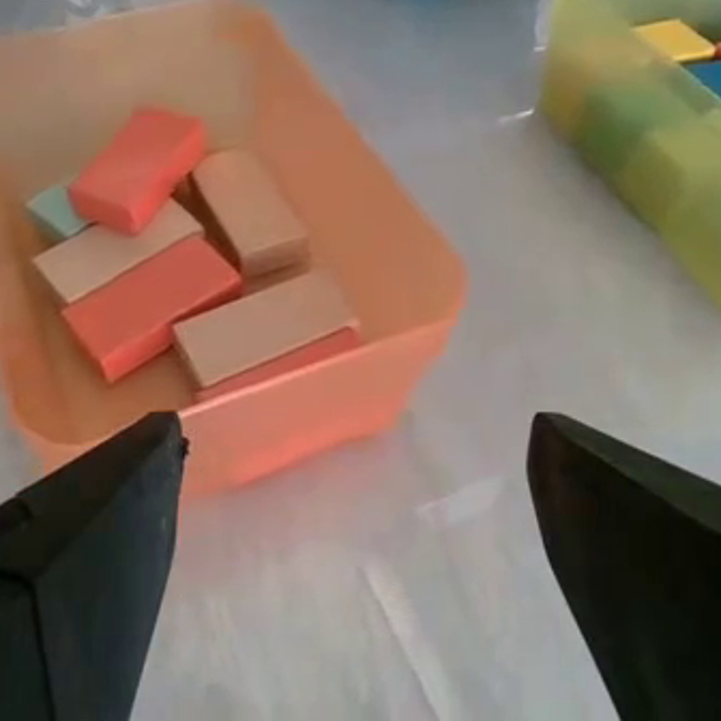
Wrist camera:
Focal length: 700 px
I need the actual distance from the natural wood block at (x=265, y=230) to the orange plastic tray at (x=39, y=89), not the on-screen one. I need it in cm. ~10cm.
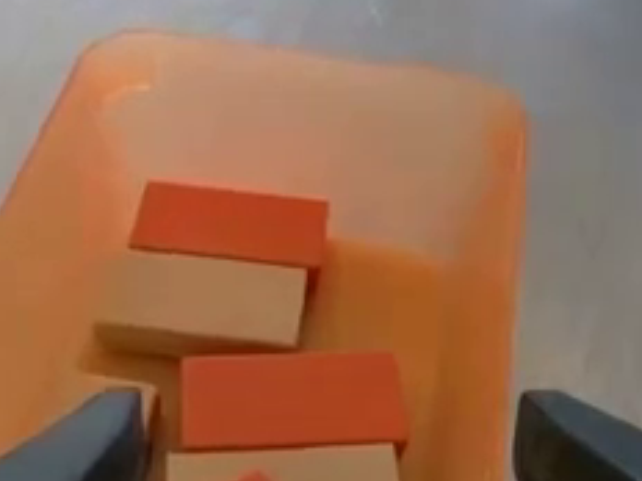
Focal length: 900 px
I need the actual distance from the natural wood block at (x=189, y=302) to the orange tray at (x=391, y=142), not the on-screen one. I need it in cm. ~8cm.
